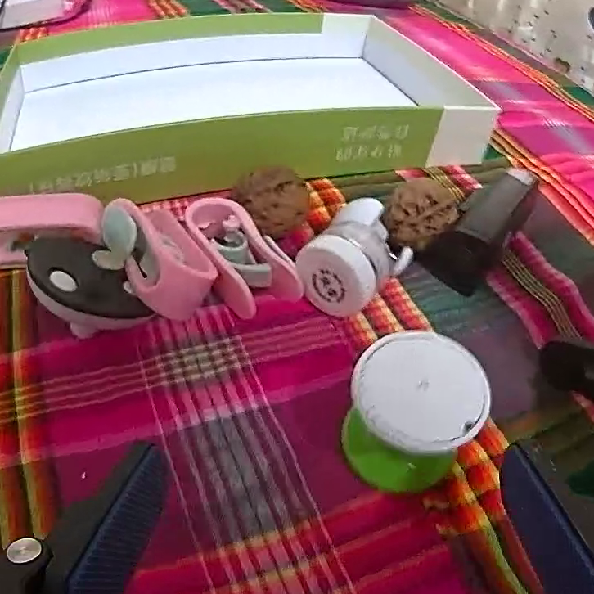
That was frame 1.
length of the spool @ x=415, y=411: 1.7 in.
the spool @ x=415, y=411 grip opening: 1.2 in.
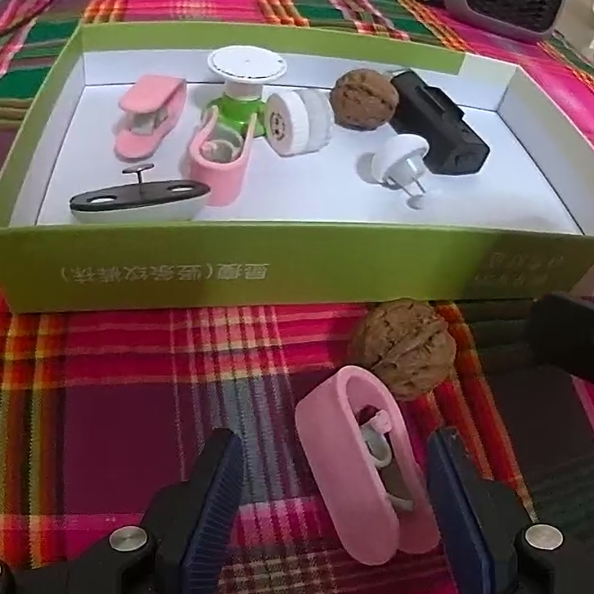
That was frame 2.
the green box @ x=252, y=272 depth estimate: 5.5 in.
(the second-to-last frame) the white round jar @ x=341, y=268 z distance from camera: 6.0 in.
